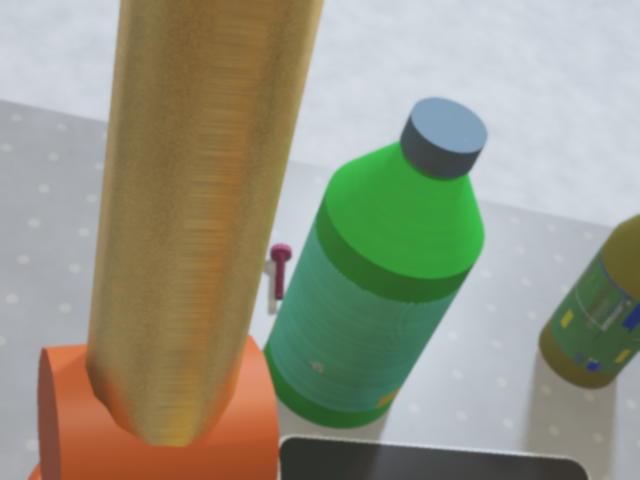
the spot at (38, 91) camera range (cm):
168.0
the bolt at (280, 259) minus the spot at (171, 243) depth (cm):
25.3
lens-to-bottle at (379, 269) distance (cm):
36.3
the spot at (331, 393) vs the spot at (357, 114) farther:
spot at (357, 114)
